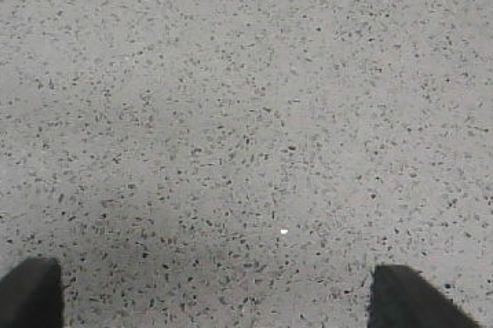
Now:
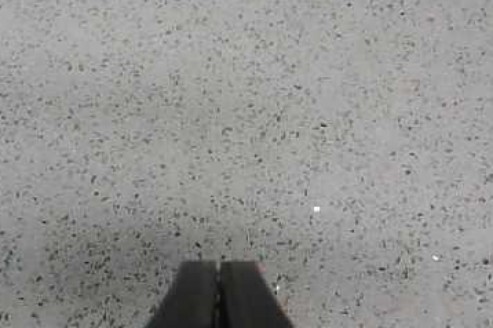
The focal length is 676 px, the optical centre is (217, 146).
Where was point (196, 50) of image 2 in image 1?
[167, 70]
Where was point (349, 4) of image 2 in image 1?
[318, 29]
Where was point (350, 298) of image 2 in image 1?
[315, 321]
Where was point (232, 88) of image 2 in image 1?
[202, 110]
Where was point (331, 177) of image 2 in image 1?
[298, 199]
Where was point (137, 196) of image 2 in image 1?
[104, 216]
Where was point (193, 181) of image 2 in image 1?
[161, 201]
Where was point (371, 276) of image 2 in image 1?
[335, 299]
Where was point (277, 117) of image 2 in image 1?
[246, 139]
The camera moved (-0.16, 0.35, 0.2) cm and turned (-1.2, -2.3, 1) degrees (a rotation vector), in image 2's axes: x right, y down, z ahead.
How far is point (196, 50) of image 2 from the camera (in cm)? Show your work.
In image 1: (167, 70)
Lens distortion: small
Corrected for the turn = (167, 70) rotated by (1.2, 2.3, -1) degrees = (193, 56)
Shift in y = 56 - 50 = 6 px, too small to triangulate
Estimated depth ≈ 34.7 cm
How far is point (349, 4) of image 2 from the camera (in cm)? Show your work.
In image 1: (318, 29)
Lens distortion: small
Corrected for the turn = (318, 29) rotated by (1.2, 2.3, -1) degrees = (344, 12)
Shift in y = 12 - 4 = 8 px, too small to triangulate
Estimated depth ≈ 36.1 cm
